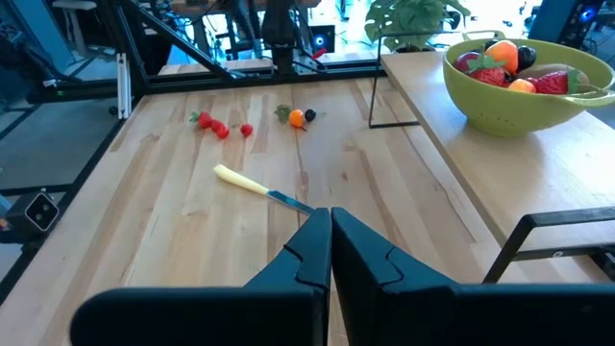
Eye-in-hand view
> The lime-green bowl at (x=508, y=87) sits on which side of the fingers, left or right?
Right, I think.
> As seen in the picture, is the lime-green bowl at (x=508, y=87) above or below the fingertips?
The lime-green bowl at (x=508, y=87) appears above the fingertips in the picture.
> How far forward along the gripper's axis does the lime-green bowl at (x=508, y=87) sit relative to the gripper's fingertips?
It's 203 millimeters.
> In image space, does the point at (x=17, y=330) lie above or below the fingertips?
The point at (x=17, y=330) appears below the fingertips in the frame.
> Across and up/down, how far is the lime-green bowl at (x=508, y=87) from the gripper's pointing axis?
You'd move 179 millimeters right and 28 millimeters up.
